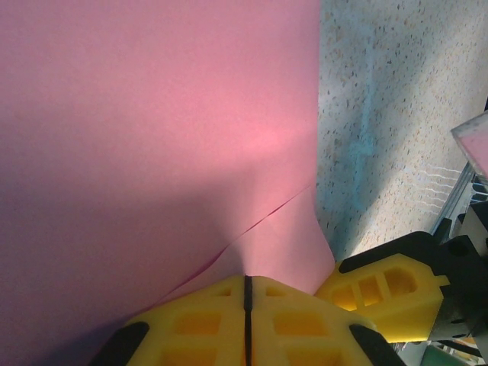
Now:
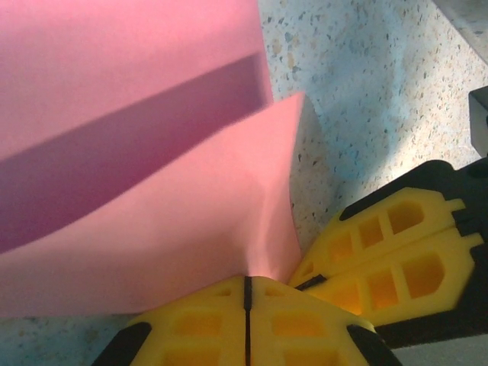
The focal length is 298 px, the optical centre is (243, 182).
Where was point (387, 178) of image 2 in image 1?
[374, 232]
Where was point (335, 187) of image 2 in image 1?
[343, 243]
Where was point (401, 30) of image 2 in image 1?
[399, 123]
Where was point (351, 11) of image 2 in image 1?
[372, 116]
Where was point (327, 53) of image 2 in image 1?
[355, 148]
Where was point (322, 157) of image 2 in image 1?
[340, 222]
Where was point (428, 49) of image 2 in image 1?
[412, 133]
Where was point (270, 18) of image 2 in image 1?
[328, 131]
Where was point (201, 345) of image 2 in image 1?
on the gripper
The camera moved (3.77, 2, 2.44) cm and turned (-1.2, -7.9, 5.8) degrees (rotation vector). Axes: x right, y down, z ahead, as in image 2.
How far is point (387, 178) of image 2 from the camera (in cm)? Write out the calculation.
In image 1: (374, 232)
Lens distortion: small
With the camera's turn undone = (374, 232) rotated by (1.2, 7.9, -5.8) degrees = (431, 213)
Disparity in x = 431 − 387 = 44 px
Pixels from centre = 431 − 243 = 188 px
Depth = (focal length × move right − pixels from centre × move ahead) ÷ disparity = (298 × 3.77 − 188 × 2.44) ÷ 44 = (1123.46 − 458.72) ÷ 44 = 664.74 ÷ 44 = 15.1 cm
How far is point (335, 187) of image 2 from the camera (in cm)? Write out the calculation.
In image 1: (343, 243)
Lens distortion: small
With the camera's turn undone = (343, 243) rotated by (1.2, 7.9, -5.8) degrees = (397, 227)
Disparity in x = 397 − 335 = 62 px
Pixels from centre = 397 − 243 = 154 px
Depth = (focal length × move right − pixels from centre × move ahead) ÷ disparity = (298 × 3.77 − 154 × 2.44) ÷ 62 = (1123.46 − 375.76) ÷ 62 = 747.7 ÷ 62 = 12.1 cm
